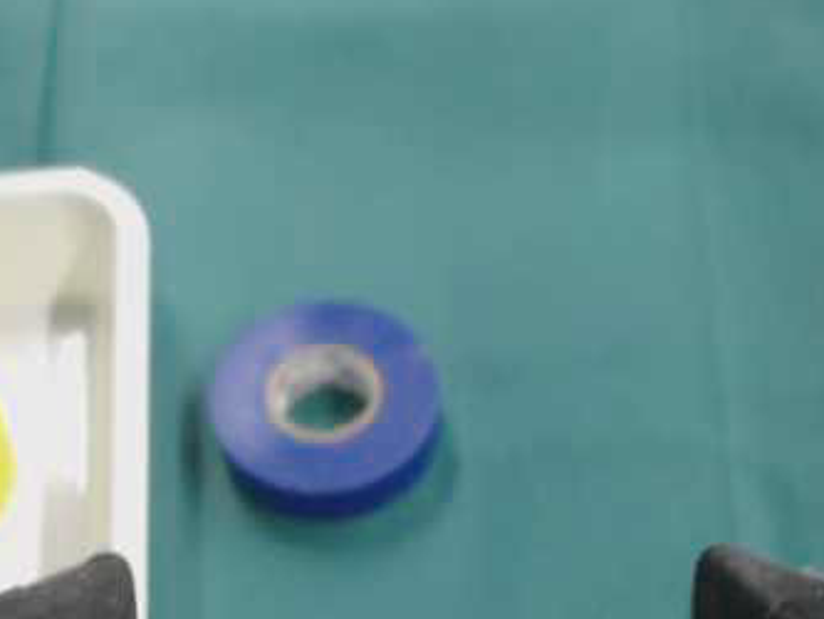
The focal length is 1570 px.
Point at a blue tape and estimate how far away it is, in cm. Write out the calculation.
Location: (350, 469)
Endpoints: (226, 452), (431, 365)
Size in pixels = √((431 − 226)² + (452 − 365)²) = 223 px
Real size ≈ 7.3 cm
Distance = focal length × real size / size in pixels = 1570 × 7.3 / 223 = 51.4 cm
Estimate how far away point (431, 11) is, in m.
0.617
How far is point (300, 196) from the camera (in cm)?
57.5
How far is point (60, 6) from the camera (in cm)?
62.7
